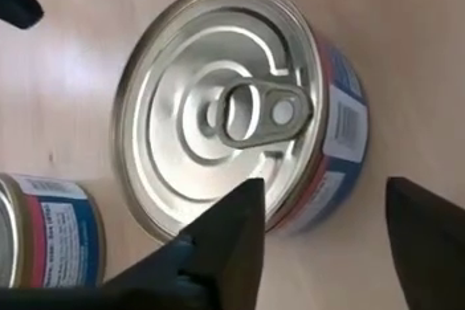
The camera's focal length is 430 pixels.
Would shifting the silver lid seen at x=221, y=101 to the right, in the camera's view, reduce its clearance from the gold-lidded can seen at x=17, y=237? Return JSON.
Answer:
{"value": "no"}
If the wrist rolled 180 degrees so the camera is upside down, would the silver lid seen at x=221, y=101 show up to the left or right of the gold-lidded can seen at x=17, y=237? Return JSON.
Answer:
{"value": "left"}
